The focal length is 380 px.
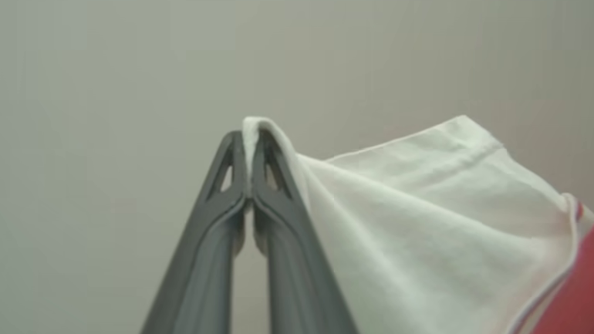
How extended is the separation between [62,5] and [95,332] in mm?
259

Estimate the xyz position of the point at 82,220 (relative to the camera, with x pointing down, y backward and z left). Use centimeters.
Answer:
(4.2, -27.8, 16.5)

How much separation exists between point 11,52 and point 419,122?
31.4cm

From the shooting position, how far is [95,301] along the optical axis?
0.294 m

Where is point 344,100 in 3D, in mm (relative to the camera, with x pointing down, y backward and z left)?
(-52, -294, -36)

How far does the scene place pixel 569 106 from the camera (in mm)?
329

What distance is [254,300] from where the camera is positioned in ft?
1.072

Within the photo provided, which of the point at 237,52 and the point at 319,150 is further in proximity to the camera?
the point at 319,150

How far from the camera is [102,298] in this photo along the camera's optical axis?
0.967 ft

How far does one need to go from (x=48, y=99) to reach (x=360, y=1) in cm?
24.6

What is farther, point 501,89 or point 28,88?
point 501,89

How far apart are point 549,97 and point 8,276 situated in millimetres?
453

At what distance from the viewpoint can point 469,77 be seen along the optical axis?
308 millimetres

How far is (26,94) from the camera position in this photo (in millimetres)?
249

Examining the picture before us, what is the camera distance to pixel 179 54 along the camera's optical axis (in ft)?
0.863

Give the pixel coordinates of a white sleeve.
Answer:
[420,223]

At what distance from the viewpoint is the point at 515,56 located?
0.311 meters
